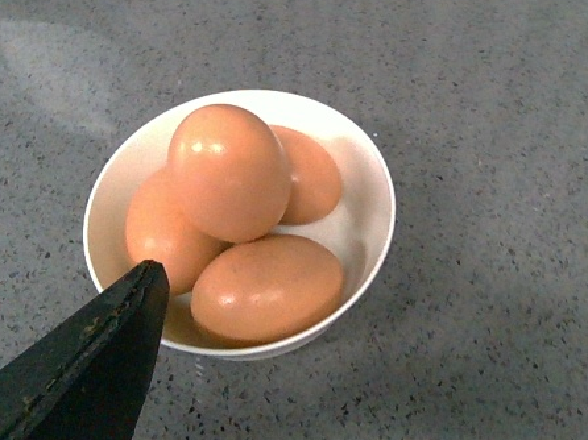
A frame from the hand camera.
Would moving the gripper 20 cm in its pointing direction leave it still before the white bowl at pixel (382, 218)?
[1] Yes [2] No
[2]

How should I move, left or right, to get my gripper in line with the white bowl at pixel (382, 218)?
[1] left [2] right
[2]

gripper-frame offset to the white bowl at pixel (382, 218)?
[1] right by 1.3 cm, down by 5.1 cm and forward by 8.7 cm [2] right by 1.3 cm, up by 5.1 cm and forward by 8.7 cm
[1]

